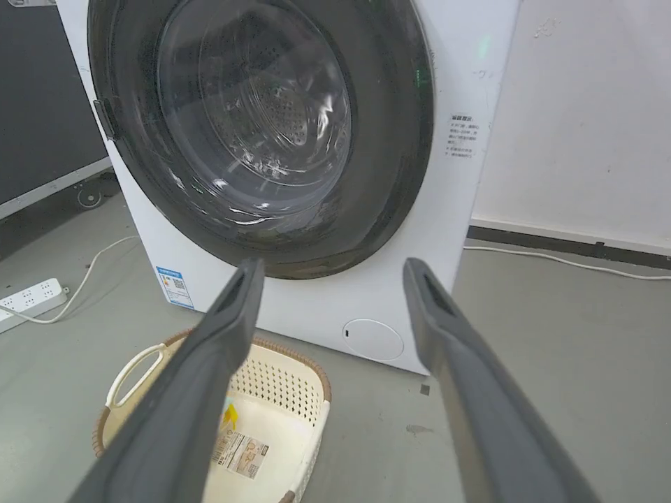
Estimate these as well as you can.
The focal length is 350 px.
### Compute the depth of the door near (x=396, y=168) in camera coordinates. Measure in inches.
14.9 inches

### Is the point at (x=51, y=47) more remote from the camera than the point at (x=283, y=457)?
Yes

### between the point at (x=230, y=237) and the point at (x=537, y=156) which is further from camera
The point at (x=537, y=156)

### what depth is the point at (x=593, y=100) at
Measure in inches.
29.5 inches

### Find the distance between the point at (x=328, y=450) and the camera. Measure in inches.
22.1 inches

